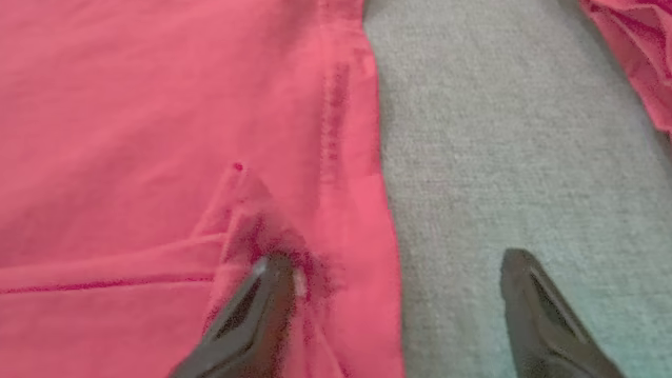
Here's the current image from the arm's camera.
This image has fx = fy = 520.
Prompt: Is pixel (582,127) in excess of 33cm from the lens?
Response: nope

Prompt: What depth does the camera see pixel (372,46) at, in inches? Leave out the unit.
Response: 7.2

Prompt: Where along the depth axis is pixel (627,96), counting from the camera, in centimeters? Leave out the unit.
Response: 15.7

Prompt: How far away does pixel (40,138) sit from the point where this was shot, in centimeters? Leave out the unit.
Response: 14.8

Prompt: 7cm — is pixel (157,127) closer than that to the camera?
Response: nope

